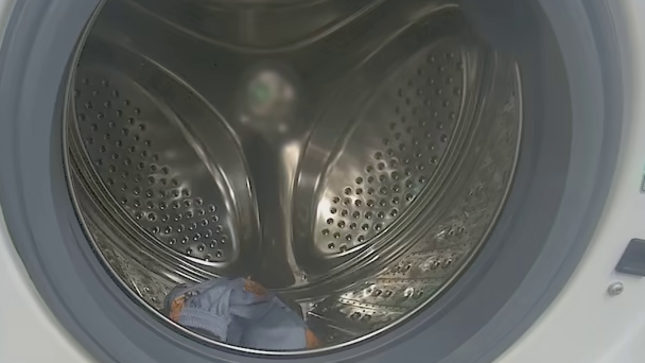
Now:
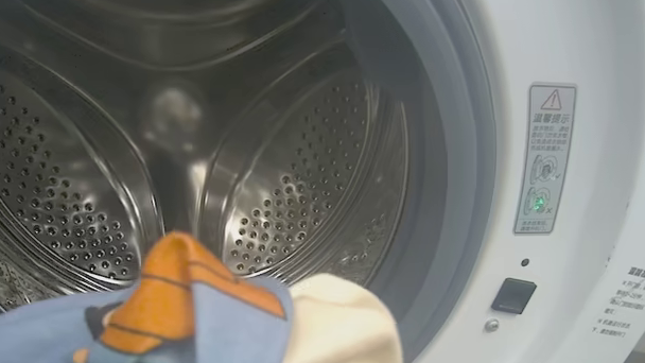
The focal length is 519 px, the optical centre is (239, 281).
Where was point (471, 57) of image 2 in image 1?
[598, 11]
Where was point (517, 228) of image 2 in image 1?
[644, 186]
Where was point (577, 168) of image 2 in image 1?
out of view
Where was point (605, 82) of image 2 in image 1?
out of view
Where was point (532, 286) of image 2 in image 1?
out of view
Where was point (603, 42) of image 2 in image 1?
out of view
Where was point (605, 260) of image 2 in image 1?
out of view
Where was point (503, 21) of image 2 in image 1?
out of view
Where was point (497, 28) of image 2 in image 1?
out of view
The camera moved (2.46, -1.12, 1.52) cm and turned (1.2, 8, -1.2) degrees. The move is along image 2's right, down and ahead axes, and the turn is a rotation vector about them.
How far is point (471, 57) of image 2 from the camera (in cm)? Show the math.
Same point in image 1: (598, 11)
Lens distortion: too large to triangulate
Estimated depth ≈ 22.0 cm
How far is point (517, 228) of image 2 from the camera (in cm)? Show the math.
Same point in image 1: (644, 186)
Lens distortion: too large to triangulate
Estimated depth ≈ 27.5 cm
